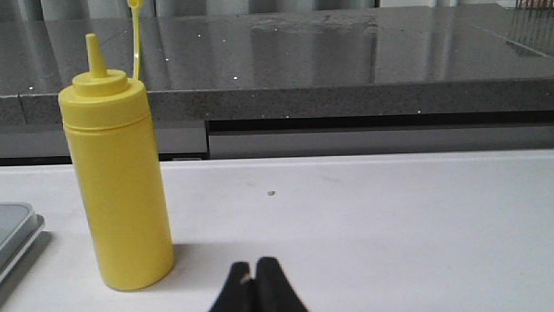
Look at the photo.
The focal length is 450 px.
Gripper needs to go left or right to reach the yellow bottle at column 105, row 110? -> left
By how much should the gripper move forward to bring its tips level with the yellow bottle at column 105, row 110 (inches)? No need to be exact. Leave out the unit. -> 8
